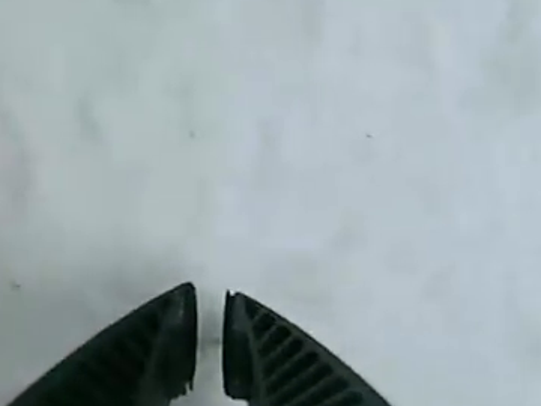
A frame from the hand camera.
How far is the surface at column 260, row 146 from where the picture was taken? ~15.4 centimeters
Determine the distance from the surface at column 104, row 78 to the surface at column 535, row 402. ~11.9 centimeters
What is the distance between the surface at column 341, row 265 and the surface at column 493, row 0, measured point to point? ~7.2 centimeters
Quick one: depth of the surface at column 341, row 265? ~15.1 centimeters
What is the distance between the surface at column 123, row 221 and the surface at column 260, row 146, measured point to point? ~3.5 centimeters
